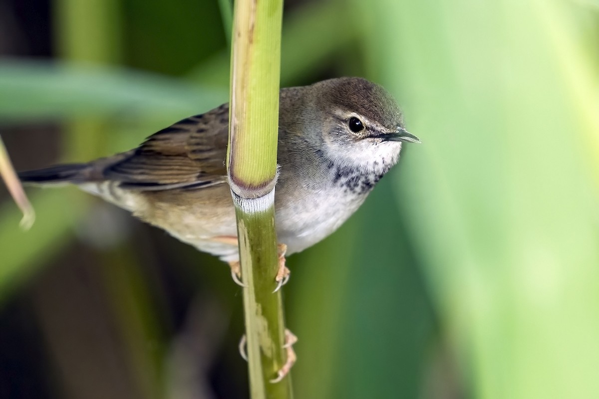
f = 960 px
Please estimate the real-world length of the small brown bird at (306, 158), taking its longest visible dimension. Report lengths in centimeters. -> The true length of the small brown bird at (306, 158), not its pixel size, is 11.5 cm.
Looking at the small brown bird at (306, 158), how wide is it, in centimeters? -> The real width of the small brown bird at (306, 158) is roughly 5.3 cm.
